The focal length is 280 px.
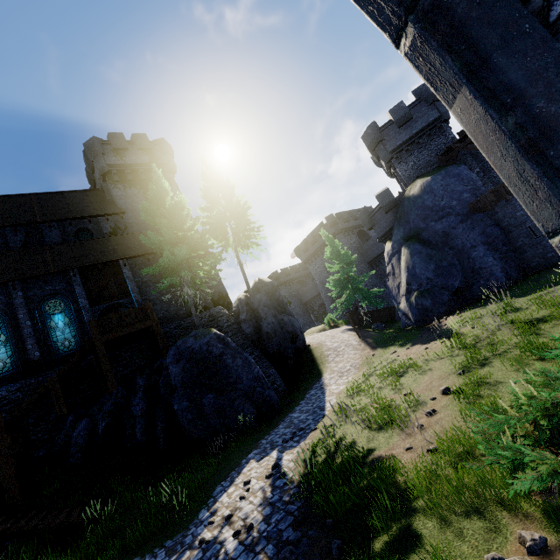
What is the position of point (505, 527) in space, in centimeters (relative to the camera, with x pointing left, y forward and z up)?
(-286, 355, -313)

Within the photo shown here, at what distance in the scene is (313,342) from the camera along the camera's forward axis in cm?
2519

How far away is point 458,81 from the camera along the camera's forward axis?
155 cm

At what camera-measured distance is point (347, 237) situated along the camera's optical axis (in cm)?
4394

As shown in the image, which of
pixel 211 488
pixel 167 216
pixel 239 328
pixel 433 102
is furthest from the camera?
pixel 433 102

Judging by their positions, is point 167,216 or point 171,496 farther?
point 167,216

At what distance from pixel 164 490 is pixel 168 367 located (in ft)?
19.8

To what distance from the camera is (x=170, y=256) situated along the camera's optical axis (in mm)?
17703

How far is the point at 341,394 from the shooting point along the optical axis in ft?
43.5

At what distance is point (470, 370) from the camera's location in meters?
8.66

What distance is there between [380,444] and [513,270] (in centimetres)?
1683

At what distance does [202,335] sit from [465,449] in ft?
43.9

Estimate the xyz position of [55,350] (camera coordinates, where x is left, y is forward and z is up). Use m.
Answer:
(13.48, 16.81, -4.23)

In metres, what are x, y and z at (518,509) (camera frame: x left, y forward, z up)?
(-3.14, 3.69, -3.02)

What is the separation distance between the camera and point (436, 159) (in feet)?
80.3

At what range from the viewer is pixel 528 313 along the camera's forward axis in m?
10.4

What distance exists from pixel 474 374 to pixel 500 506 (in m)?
4.53

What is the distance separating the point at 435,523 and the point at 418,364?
853 centimetres

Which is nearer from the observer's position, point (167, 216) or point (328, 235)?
point (167, 216)

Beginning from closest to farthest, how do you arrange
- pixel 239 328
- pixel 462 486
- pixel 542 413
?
pixel 542 413, pixel 462 486, pixel 239 328

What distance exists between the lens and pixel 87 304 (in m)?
18.1

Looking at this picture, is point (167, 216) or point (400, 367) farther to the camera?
point (167, 216)

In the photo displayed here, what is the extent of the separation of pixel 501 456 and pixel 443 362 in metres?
7.68
